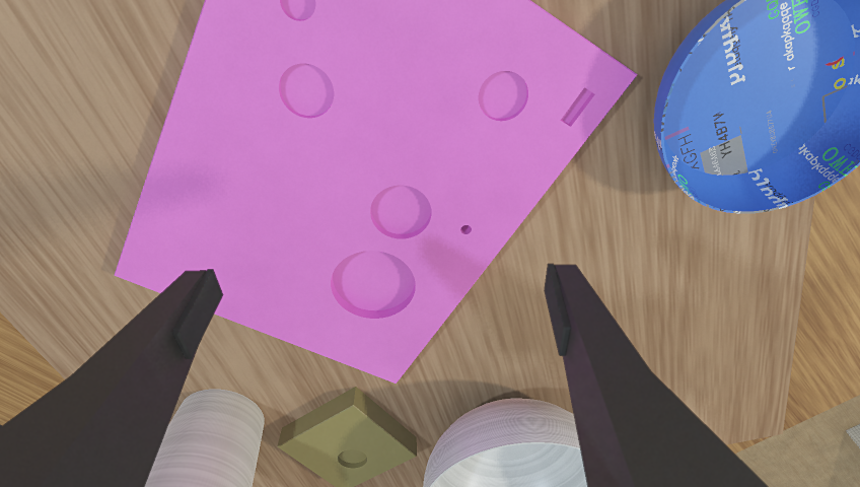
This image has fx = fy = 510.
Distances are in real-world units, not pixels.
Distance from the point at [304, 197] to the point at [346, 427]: 16.2 cm
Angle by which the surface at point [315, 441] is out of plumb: 90 deg
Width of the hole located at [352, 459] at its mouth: 2.0 cm
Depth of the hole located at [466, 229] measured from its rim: 0.5 cm
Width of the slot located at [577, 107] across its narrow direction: 0.6 cm
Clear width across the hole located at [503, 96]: 2.2 cm
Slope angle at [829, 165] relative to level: 77 deg
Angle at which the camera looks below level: 58 deg
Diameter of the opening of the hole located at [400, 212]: 3.0 cm
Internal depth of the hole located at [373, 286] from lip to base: 0.7 cm
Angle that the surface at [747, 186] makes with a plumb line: 27 deg
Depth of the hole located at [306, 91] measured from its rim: 0.3 cm
